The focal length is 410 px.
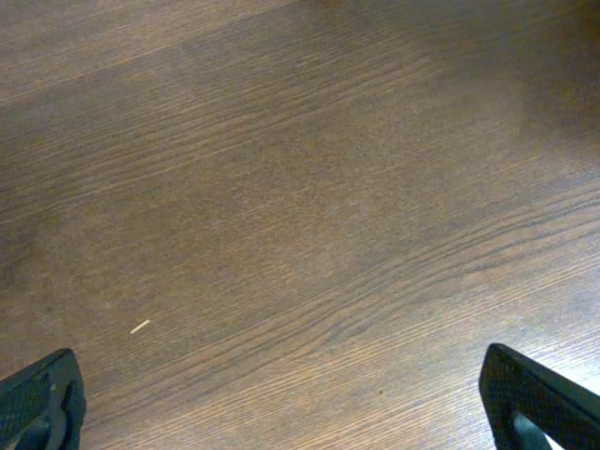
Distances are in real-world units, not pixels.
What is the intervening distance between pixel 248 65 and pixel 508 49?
22.1cm

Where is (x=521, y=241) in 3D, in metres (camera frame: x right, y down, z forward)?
(0.171, 0.013, 0.319)

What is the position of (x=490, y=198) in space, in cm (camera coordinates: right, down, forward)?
(15.0, -2.1, 32.5)

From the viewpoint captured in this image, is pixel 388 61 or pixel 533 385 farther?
pixel 388 61

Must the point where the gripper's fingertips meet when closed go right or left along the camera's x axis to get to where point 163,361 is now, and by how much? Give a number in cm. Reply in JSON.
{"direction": "left", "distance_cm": 9.7}

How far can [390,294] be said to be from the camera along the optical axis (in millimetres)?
309

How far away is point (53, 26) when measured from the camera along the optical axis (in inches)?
13.54

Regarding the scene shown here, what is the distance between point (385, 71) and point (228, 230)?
0.611 feet

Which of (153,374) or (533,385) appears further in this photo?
(153,374)

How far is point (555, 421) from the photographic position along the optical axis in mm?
72

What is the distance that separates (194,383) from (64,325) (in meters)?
0.108

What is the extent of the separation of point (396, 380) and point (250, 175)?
0.623ft

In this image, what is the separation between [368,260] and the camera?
313 millimetres

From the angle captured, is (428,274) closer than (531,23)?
Yes

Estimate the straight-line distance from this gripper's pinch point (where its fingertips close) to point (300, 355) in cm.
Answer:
21.3

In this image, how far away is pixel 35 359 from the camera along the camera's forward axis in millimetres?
293

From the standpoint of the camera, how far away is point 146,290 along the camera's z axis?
30.5cm

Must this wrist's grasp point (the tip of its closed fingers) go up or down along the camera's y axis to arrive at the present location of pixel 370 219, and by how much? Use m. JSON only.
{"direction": "up", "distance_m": 0.038}

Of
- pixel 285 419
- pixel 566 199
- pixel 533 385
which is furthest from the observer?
pixel 566 199

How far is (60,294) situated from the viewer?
30.2 cm

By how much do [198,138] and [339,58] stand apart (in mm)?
137

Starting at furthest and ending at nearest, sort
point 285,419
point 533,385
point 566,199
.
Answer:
point 566,199
point 285,419
point 533,385

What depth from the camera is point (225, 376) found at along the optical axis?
0.295 metres

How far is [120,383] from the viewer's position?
0.957ft

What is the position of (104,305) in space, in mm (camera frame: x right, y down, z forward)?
(-149, 61, 302)

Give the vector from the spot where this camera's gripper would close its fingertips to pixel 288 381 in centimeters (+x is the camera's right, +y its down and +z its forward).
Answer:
(-0.4, 8.1, 20.1)

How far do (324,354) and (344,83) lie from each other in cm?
21.8
